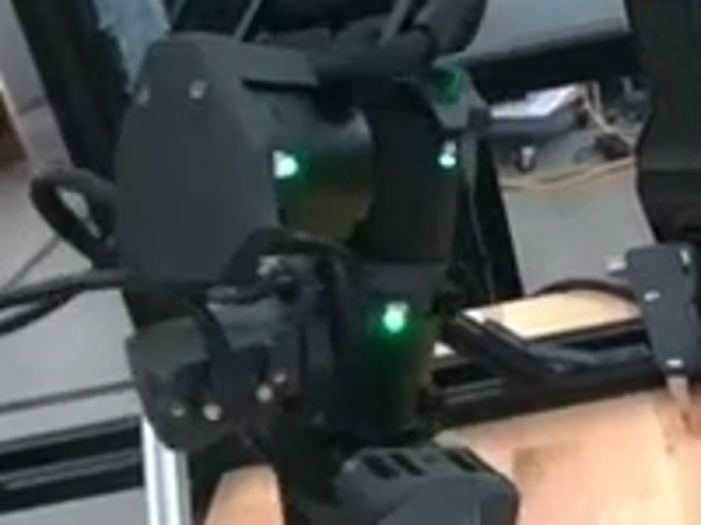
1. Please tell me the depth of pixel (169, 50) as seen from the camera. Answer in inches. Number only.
14.3
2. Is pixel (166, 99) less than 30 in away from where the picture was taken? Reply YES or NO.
YES
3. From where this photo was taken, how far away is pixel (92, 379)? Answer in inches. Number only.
130.9
